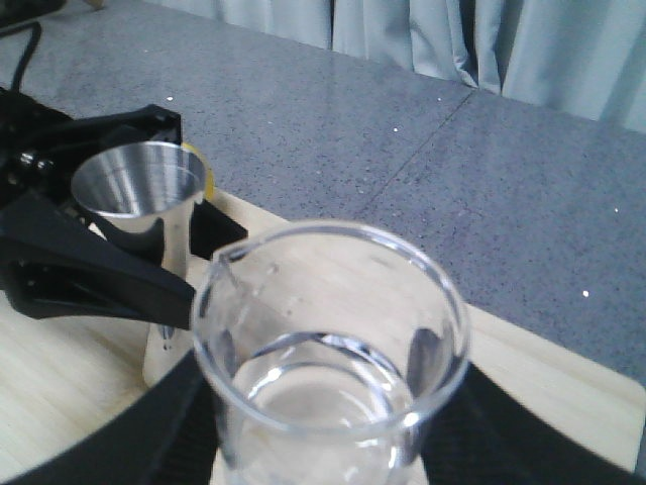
(1) Please give distance of the surface at (162, 451) from the surface at (407, 92). A rough figure will do. Write numbers in words.
Solution: fifty-four centimetres
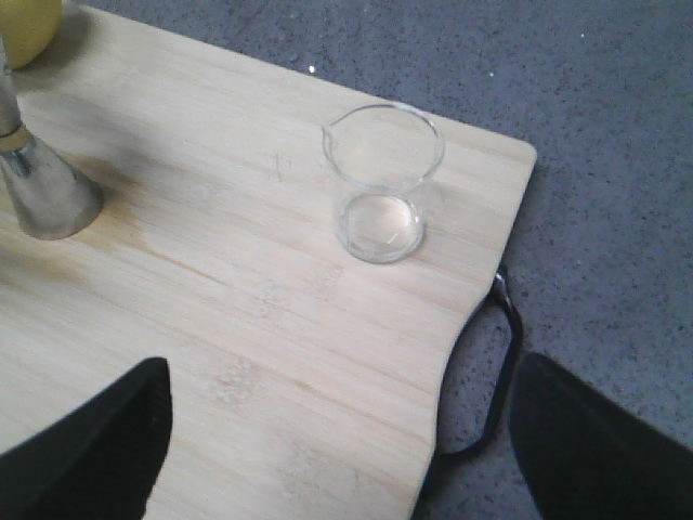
(2) Please give distance of the surface at (24, 83) from the surface at (474, 484). A rough figure will do. Write numbers in words.
Solution: thirty-two centimetres
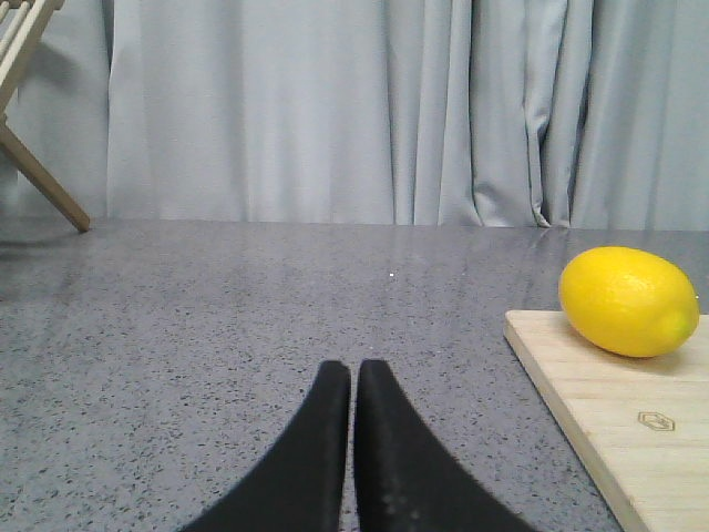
(3) Please give distance of the surface at (532, 172) from the surface at (353, 306). A rough figure will do. Write numbers in words.
Solution: thirty-six centimetres
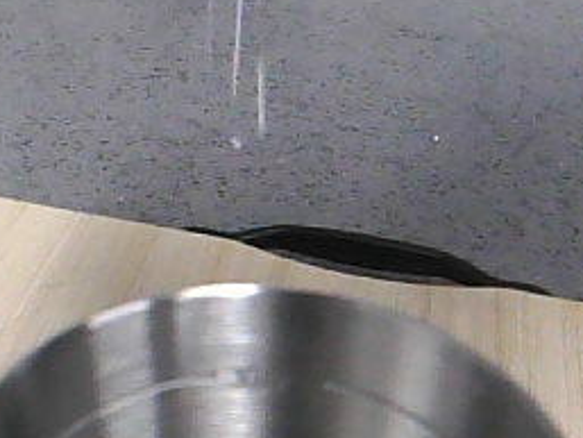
(4) Please give distance of the surface at (454, 62) from the surface at (252, 366). A rough figure will do. Write numbers in words.
Solution: forty-one centimetres
